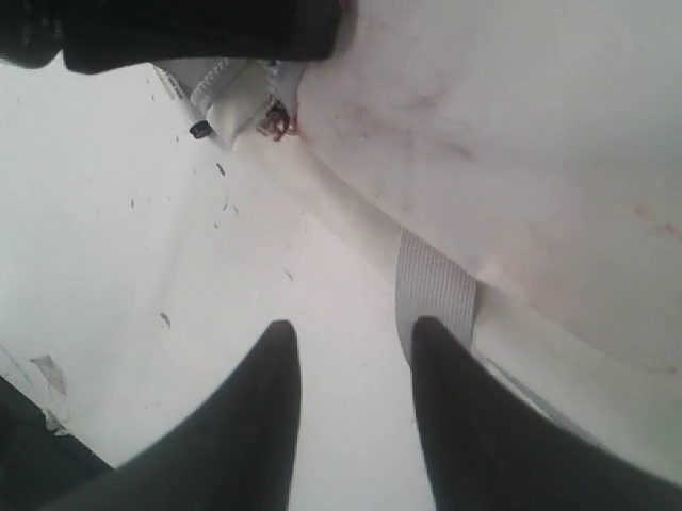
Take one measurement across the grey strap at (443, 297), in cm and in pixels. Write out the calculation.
Physical size ≈ 3.6 cm
Opposite edges: (395, 297), (476, 297)
Size in pixels = 476 - 395 = 81 px
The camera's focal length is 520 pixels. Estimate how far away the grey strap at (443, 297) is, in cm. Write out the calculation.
Depth = focal length * physical size / size in pixels = 520 * 3.6 / 81 = 23.1 cm
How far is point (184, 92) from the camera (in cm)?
32.2
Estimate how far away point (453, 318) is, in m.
0.236
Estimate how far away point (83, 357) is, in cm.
40.6
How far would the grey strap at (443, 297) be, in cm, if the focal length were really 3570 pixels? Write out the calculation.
Depth = focal length * physical size / size in pixels = 3570 * 3.6 / 81 = 158.7 cm
